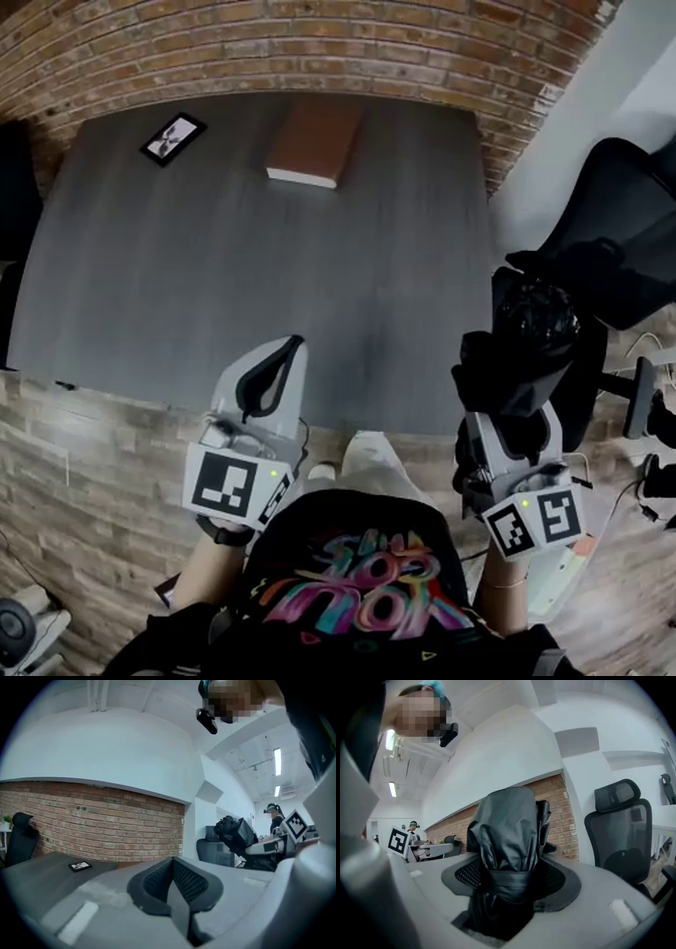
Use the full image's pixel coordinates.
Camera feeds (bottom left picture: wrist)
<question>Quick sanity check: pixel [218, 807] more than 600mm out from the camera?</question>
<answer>Yes</answer>
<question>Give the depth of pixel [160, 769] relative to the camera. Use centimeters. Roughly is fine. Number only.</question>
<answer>75</answer>
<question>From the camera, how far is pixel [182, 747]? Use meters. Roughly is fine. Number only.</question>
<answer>0.97</answer>
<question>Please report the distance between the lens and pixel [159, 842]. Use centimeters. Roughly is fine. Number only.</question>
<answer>78</answer>
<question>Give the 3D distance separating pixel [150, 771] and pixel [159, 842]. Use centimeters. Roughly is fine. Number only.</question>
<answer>72</answer>
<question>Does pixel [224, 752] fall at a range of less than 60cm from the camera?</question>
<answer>No</answer>
